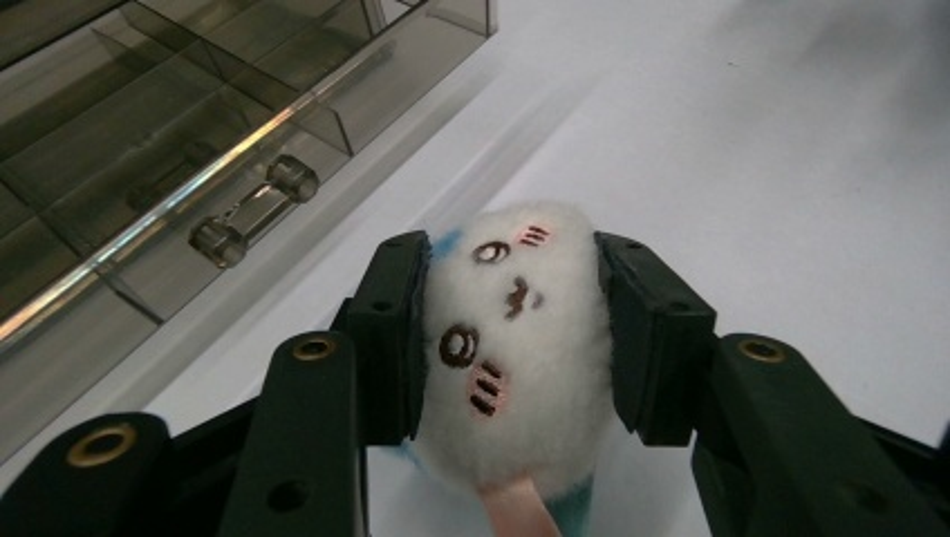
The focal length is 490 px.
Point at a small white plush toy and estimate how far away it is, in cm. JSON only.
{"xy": [516, 408], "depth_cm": 7.8}
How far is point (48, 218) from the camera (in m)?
0.154
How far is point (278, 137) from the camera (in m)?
0.126
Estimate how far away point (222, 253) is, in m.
0.119
